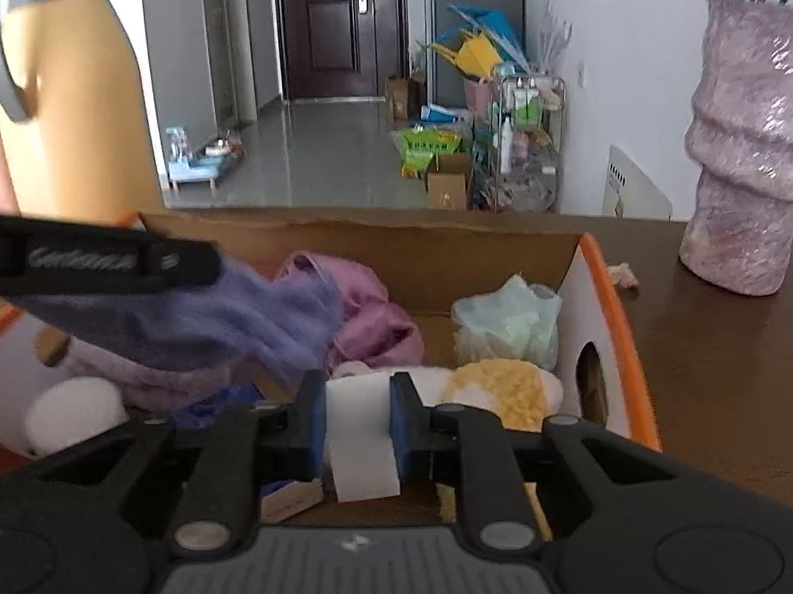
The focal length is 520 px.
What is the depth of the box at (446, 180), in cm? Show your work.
Real size ~ 18.0 cm
Endpoints: (425, 180), (471, 182)
Apparent size = sqrt((471 - 425)**2 + (182 - 180)**2) = 46 px
Distance from the camera = focal length * real size / apparent size = 520 * 18.0 / 46 = 203.5 cm
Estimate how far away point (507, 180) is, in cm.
195.9
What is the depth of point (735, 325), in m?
0.322
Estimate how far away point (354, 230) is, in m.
0.340
